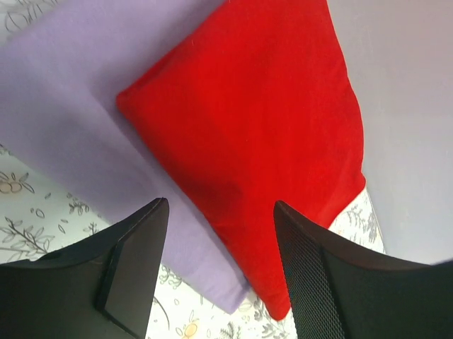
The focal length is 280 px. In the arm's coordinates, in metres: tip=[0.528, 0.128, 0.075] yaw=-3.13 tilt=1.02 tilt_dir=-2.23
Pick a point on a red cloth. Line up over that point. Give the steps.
Red cloth: at (248, 113)
Where the gripper would land: (182, 196)
Gap right in the picture ≈ 0.042 m
Gap up in the picture ≈ 0.051 m
Picture right, in the arm's axes = (cos(yaw), sin(yaw)) = (cos(-3.13), sin(-3.13)) = (-1.000, -0.012)
Picture up, in the arm's axes = (-sin(yaw), cos(yaw)) = (0.012, -1.000)
Move = gap right × picture right + gap up × picture up = 0.042 × (-1.000, -0.012) + 0.051 × (0.012, -1.000) = (-0.041, -0.052) m
Goal = tip + move = (0.528, 0.128) + (-0.041, -0.052) = (0.487, 0.076) m
Distance to move = √((-0.041)² + (-0.052)²) = 0.066 m
Lined up already (within 0.02 m)? 0.066 ≥ 0.02, so no
